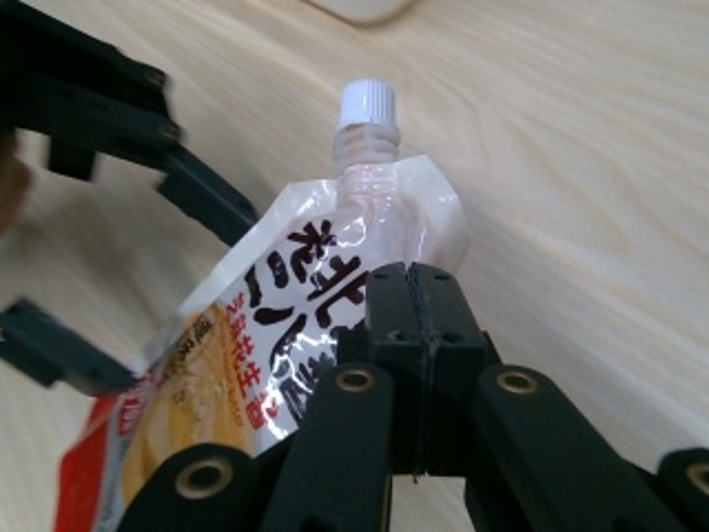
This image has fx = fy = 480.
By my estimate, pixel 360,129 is 5 in from the camera.
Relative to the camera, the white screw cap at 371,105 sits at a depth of 5 in.
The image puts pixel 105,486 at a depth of 6 in.
